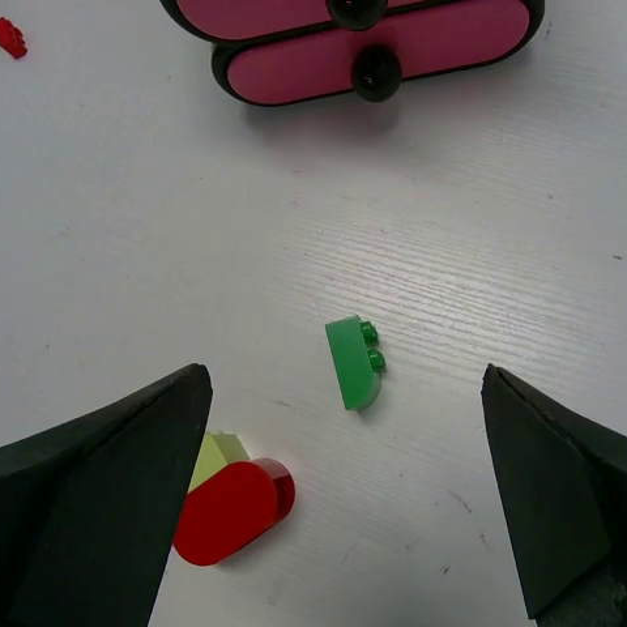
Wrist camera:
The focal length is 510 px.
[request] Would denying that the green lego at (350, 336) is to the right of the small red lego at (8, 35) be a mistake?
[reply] yes
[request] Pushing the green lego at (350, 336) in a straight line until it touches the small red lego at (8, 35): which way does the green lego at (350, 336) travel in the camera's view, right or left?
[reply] left
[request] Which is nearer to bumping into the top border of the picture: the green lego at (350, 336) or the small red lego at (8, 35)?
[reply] the small red lego
